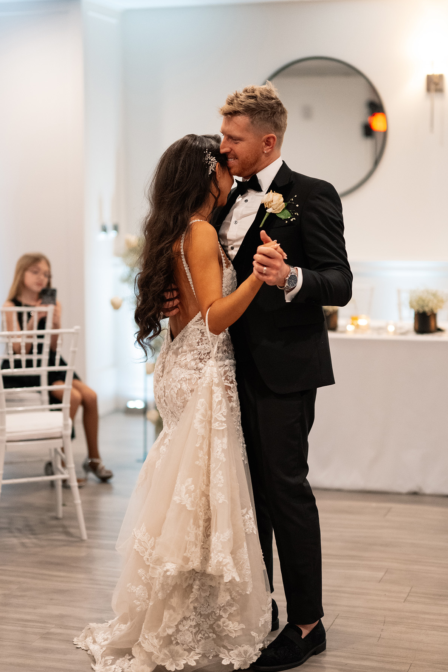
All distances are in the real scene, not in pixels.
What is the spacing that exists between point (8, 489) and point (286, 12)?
156 inches

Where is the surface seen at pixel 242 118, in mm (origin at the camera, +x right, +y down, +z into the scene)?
(53, -630, 2498)

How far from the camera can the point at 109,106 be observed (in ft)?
21.6

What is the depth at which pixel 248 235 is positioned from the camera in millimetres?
2636

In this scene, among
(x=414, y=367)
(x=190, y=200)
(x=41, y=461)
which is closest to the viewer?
(x=190, y=200)

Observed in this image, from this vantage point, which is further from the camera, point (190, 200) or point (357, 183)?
point (357, 183)

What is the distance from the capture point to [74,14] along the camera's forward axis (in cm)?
607

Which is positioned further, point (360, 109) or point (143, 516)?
point (360, 109)

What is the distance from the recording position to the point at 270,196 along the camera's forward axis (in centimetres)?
233

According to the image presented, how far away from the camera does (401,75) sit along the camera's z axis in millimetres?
6204

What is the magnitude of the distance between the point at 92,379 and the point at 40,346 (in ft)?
4.14

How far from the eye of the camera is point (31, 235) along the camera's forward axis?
6.34 m

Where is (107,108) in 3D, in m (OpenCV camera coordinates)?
(-0.88, -1.72, 6.55)

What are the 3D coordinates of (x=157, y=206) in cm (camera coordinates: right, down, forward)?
(-20, -39, 259)

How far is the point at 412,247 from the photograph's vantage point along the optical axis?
6.31m

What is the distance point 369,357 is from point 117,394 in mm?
2896

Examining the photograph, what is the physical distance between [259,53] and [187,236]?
4374 mm

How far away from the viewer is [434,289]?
556 cm

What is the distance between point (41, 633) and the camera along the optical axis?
2965mm

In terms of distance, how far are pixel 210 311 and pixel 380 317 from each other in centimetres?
408

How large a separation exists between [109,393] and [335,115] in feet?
8.91

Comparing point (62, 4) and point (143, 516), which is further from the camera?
point (62, 4)

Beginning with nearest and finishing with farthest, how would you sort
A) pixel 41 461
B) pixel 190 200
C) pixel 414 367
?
1. pixel 190 200
2. pixel 414 367
3. pixel 41 461
